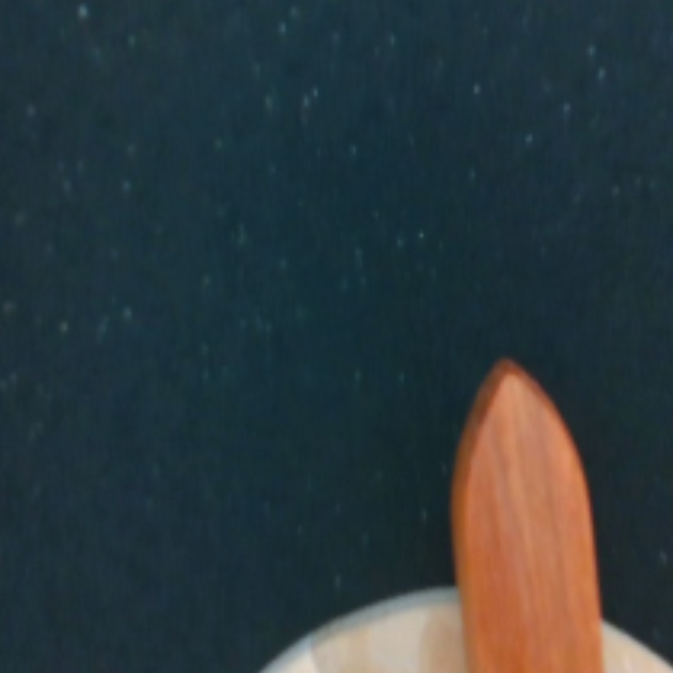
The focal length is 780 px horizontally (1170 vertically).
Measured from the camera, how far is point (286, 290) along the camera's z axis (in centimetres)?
12.3

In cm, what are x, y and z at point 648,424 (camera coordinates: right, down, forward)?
(4.8, 0.9, 12.2)

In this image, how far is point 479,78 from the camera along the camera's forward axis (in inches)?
4.84

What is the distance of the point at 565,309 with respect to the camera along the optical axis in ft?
0.401

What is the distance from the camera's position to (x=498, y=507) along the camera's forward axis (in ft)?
0.311

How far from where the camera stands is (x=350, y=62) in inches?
4.85

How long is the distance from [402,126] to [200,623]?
0.197 feet

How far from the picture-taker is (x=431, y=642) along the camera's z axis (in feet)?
0.366

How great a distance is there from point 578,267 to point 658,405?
1.9 cm

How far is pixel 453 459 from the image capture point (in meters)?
0.122

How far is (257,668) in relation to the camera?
0.121 meters

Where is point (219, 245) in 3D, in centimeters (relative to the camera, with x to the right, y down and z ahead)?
(-1.8, -0.9, 12.3)

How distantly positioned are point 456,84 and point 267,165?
0.101 feet

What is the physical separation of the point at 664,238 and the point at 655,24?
22 mm

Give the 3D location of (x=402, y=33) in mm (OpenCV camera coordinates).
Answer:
(10, -31, 123)

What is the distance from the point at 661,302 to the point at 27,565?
10.1cm

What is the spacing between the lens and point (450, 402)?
122 mm
